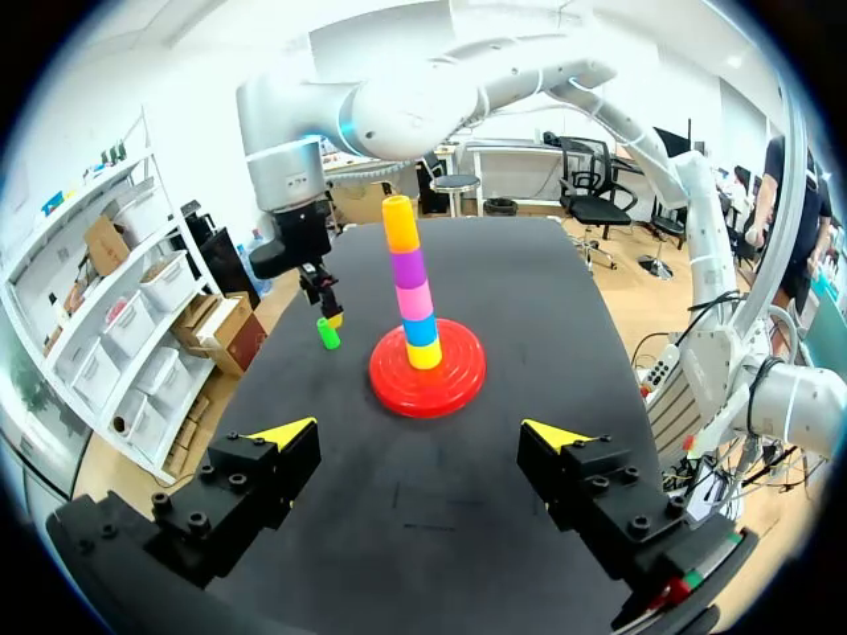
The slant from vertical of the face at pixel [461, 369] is 87°.
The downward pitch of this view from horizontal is 39°.
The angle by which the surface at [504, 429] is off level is 0°.
